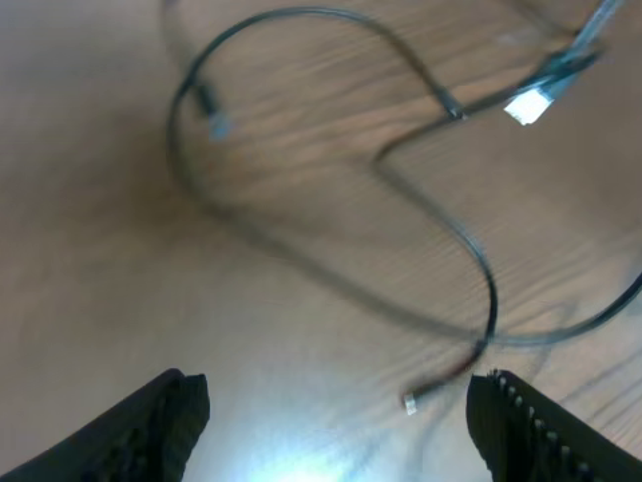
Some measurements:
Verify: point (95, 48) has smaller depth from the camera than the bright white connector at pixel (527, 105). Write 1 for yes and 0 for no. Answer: 1
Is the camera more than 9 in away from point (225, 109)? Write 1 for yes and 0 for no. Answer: 1
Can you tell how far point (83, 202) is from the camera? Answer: 28.8 cm.
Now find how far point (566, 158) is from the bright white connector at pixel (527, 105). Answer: 5.9 cm.
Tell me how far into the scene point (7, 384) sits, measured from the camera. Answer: 25.7 cm.
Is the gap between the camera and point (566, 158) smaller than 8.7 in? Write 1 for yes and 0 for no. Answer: 0
